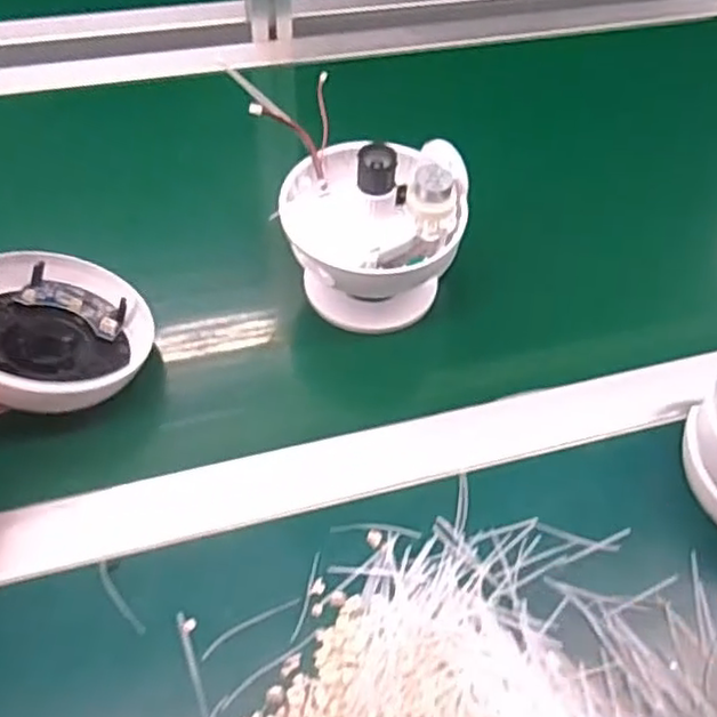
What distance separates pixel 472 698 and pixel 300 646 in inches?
3.40

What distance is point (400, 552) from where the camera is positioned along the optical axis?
0.41 m

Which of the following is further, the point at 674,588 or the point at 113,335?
the point at 113,335

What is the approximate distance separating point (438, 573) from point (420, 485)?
54mm

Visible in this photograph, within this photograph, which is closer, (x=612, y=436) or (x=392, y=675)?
(x=392, y=675)

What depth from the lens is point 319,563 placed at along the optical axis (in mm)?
405

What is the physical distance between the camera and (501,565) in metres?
0.41

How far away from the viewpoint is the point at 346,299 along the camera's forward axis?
504 mm

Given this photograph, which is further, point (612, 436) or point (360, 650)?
point (612, 436)

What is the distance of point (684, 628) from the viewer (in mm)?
392

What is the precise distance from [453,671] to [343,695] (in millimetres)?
54

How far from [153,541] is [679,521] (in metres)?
0.29

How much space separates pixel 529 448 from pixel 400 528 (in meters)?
0.10

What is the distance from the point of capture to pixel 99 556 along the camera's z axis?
0.41m

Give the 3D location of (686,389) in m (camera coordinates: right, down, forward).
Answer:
(0.207, 0.020, 0.468)

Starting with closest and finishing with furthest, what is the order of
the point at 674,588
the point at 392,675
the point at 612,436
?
the point at 392,675 → the point at 674,588 → the point at 612,436

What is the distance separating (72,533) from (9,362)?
111 millimetres

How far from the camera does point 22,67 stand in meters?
0.71

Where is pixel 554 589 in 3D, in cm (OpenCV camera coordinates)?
(10.4, 12.3, 40.1)

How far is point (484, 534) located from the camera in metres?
0.42

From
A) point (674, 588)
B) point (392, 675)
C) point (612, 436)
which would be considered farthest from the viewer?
point (612, 436)

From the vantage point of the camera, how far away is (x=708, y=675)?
37.9cm

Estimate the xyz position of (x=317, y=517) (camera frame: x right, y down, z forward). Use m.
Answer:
(-0.022, 0.088, 0.420)
